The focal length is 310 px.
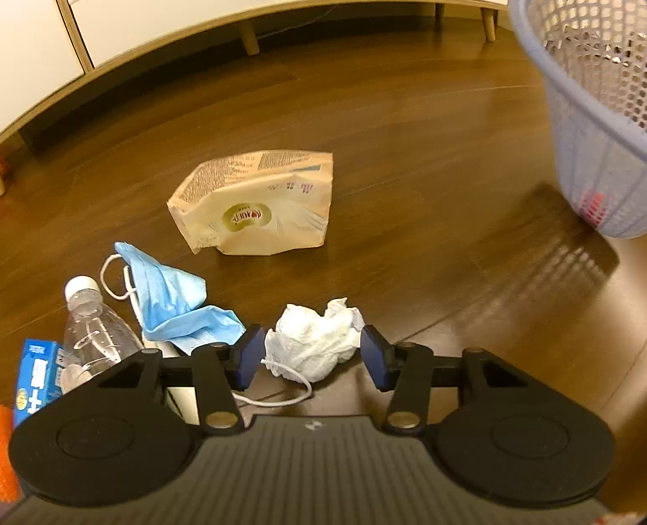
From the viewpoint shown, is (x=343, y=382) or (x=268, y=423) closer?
(x=268, y=423)

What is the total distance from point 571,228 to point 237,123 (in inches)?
16.11

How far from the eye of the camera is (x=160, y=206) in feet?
0.94

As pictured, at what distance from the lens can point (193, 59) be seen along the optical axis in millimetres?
580

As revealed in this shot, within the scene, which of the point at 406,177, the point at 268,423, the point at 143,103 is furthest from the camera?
the point at 143,103

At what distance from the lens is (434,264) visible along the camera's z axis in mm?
227

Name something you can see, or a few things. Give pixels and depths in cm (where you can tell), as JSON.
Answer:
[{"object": "crumpled white paper tissue", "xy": [315, 345], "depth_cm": 16.5}, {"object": "basket", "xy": [592, 115]}]

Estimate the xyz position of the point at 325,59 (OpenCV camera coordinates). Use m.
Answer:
(0.003, -0.375, 0.486)

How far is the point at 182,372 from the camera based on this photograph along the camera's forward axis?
3.40 inches

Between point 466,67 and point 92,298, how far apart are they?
26.15 inches

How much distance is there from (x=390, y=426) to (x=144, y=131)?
0.51 metres

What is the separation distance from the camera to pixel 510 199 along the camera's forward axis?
0.863 feet

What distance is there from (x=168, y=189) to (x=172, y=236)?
0.08 metres

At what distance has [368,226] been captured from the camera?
9.90 inches

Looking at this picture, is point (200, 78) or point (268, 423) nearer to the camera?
point (268, 423)

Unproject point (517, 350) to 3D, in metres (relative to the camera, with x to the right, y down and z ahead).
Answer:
(0.136, 0.061, 0.182)

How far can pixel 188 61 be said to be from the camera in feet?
1.90

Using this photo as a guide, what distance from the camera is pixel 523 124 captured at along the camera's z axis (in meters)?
0.34
